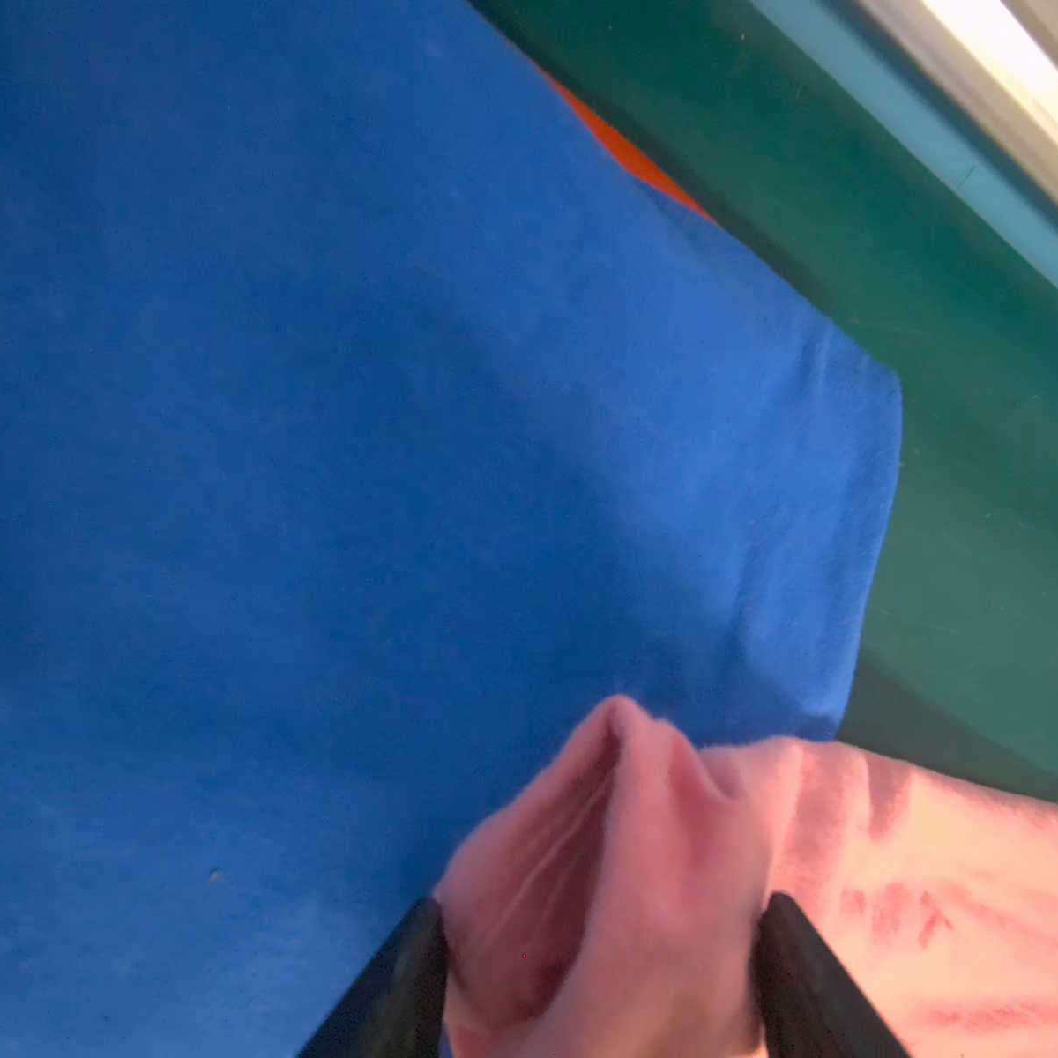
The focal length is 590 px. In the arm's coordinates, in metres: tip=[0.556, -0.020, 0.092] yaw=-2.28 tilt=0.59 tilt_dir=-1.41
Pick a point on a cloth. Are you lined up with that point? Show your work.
Cloth: at (1031, 935)
Where the gripper would land: (532, 805)
Offset right in the image: about 0.214 m
Offset up in the image: about -0.097 m
Image right, in the arm's axes = (cos(yaw), sin(yaw)) = (cos(-2.28), sin(-2.28)) = (-0.651, -0.759)
Image up, in the arm's axes = (-sin(yaw), cos(yaw)) = (0.759, -0.651)
Move = offset right * image right + offset up * image up = 0.214 * (-0.651, -0.759) + (-0.097) * (0.759, -0.651) = (-0.213, -0.099) m
Target = tip + move = (0.556, -0.020) + (-0.213, -0.099) = (0.343, -0.119) m
Distance to move = sqrt((-0.213)^2 + (-0.099)^2) = 0.235 m
Lined up (within 0.02 m)? 0.235 >= 0.02, so no
